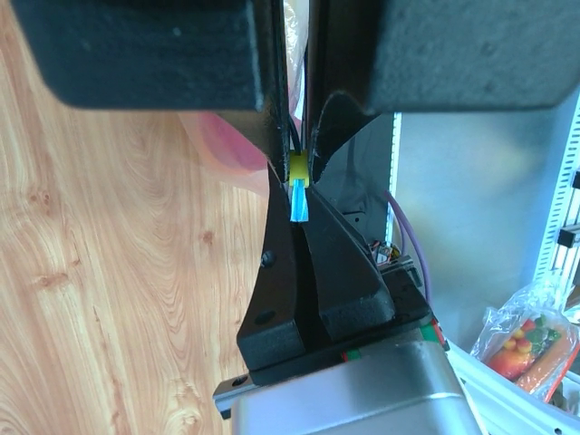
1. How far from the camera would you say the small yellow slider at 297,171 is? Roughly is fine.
13 cm
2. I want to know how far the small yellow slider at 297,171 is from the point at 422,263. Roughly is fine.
46 cm
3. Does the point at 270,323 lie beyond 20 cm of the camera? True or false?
false
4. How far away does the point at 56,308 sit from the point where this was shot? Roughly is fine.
38 cm
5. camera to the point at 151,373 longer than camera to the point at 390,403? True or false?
true
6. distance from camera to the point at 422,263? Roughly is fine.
54 cm
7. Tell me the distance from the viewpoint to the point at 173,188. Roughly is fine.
38 cm
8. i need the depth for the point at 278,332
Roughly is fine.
11 cm
